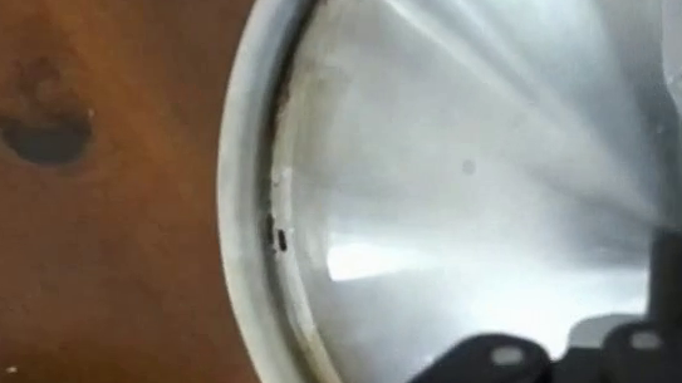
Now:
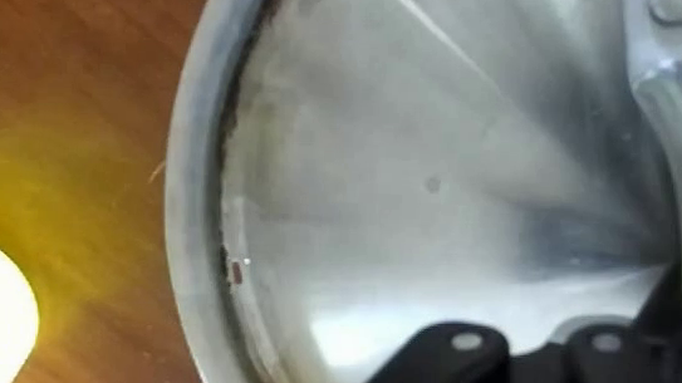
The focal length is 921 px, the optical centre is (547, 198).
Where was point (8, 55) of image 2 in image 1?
out of view
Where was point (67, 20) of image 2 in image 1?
out of view
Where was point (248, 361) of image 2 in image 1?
moved
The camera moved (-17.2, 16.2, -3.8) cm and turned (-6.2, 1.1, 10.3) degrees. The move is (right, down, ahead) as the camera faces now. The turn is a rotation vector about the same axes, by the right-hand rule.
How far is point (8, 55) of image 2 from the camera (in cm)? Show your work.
Match in image 1: out of view, so can't triangulate
Estimated depth ≈ 27.5 cm
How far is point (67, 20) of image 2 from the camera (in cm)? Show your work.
Match in image 1: out of view, so can't triangulate
Estimated depth ≈ 27.1 cm
